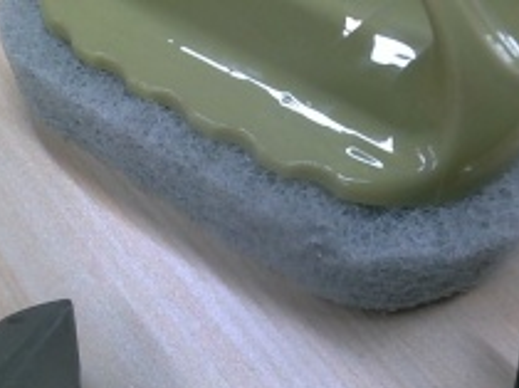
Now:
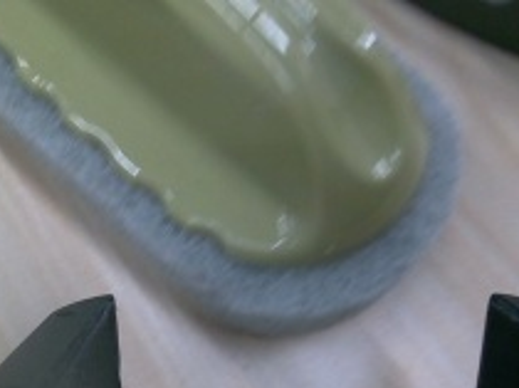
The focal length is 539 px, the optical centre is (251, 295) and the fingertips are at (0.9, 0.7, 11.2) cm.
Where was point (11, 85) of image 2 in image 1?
[67, 63]
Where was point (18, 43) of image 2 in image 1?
[74, 20]
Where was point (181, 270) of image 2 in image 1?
[284, 223]
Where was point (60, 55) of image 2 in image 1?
[121, 22]
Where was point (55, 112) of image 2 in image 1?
[118, 81]
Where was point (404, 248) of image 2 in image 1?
out of view
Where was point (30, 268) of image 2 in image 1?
[88, 267]
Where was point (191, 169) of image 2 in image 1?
[284, 109]
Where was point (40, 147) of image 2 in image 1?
[102, 118]
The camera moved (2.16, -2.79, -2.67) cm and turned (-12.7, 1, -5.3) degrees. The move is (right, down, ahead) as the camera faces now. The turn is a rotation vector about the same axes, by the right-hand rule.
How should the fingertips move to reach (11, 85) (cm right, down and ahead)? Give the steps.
Match in image 1: (67, 63)
Lens distortion: small
Without the rotation = (67, 63) rotated by (12.7, -1, 5.3) degrees = (61, -119)
Shift in y = -119 - 85 = -204 px
Pixels from centre = -119 - 295 = -414 px
Depth = (focal length · move down - pixels from centre · move ahead) / shift = (539 · (-2.79) - (-414) · (-2.67)) / (-204) = (-1503.81 - 1105.38) / (-204) = -2609.19 / (-204) = 12.8 cm
Right of the camera = (x - centre x) · depth / focal length = (11 - 251) · 12.8 / 539 = -5.7 cm
Down from the camera = (y - centre y) · depth / focal length = (85 - 295) · 12.8 / 539 = -5.0 cm
Offset = (right, down, depth) - fingertips = (-5.7, -5.0, 12.8) - (0.9, 0.7, 11.2) = (-6.6, -5.7, 1.6) cm
Between the fingers? no
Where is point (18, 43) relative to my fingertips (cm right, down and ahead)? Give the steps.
Match in image 1: (74, 20)
Lens distortion: small
Without the rotation = (74, 20) rotated by (12.7, -1, 5.3) degrees = (70, -175)
Shift in y = -175 - 43 = -218 px
Pixels from centre = -175 - 295 = -470 px
Depth = (focal length · move down - pixels from centre · move ahead) / shift = (539 · (-2.79) - (-470) · (-2.67)) / (-218) = (-1503.81 - 1254.9) / (-218) = -2758.71 / (-218) = 12.7 cm
Right of the camera = (x - centre x) · depth / focal length = (18 - 251) · 12.7 / 539 = -5.5 cm
Down from the camera = (y - centre y) · depth / focal length = (43 - 295) · 12.7 / 539 = -5.9 cm
Offset = (right, down, depth) - fingertips = (-5.5, -5.9, 12.7) - (0.9, 0.7, 11.2) = (-6.4, -6.6, 1.5) cm
Between the fingers? no
